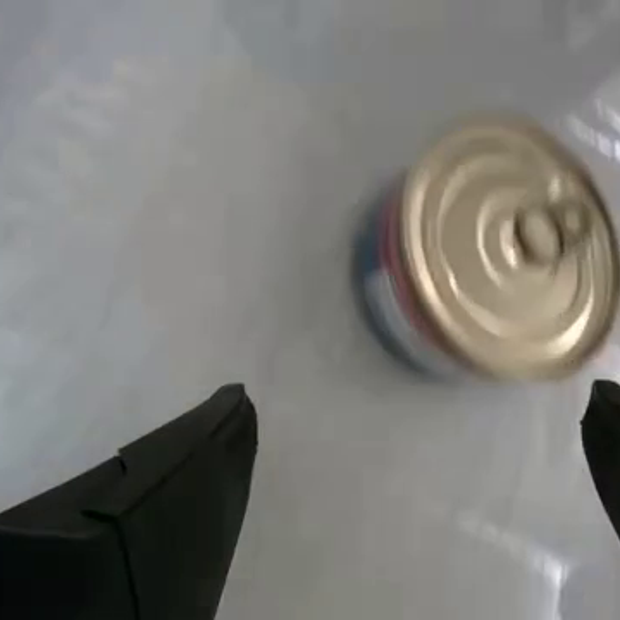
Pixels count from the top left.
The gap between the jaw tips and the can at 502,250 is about 7.9 centimetres.
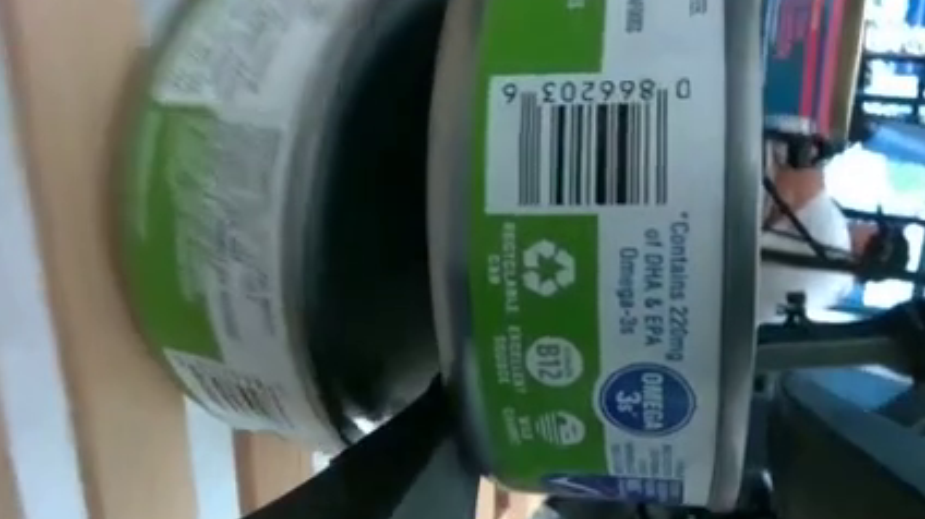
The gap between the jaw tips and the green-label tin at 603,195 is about 4.4 centimetres.
